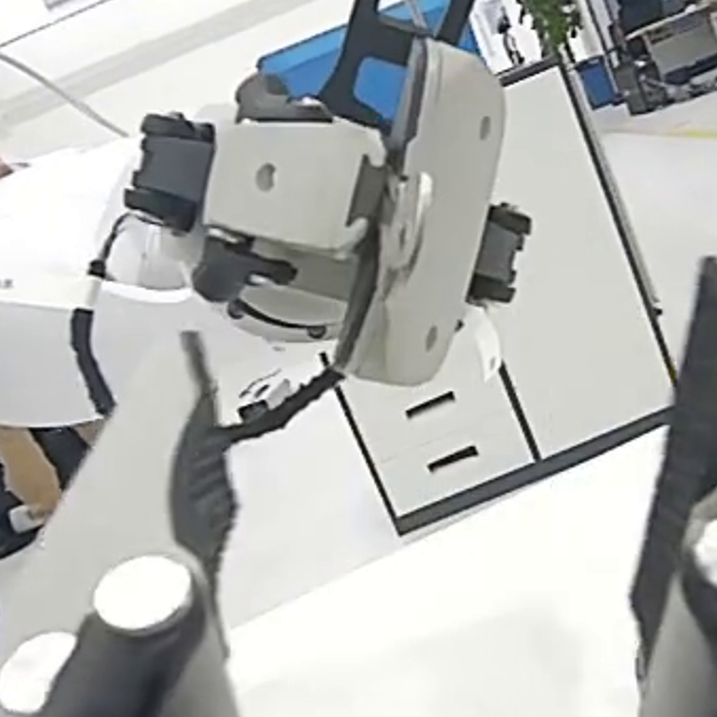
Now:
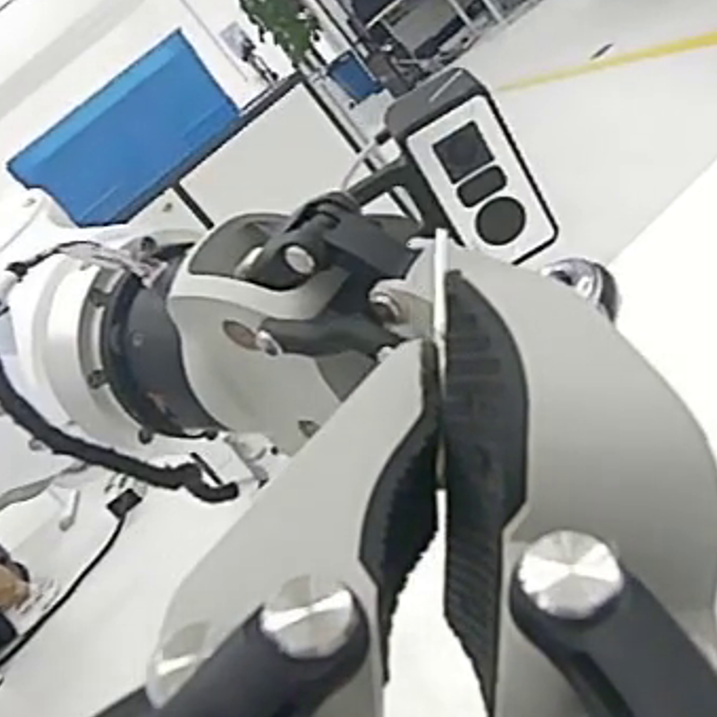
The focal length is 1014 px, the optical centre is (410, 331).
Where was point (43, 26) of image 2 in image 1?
out of view
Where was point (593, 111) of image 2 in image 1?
out of view
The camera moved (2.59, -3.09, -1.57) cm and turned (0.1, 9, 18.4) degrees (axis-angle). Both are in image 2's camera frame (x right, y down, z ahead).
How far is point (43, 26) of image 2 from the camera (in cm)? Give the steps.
Match in image 1: out of view, so can't triangulate
Depth by eye ≈ 683.4 cm
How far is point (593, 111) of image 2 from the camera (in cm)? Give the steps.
Match in image 1: out of view, so can't triangulate
Depth by eye ≈ 423.8 cm
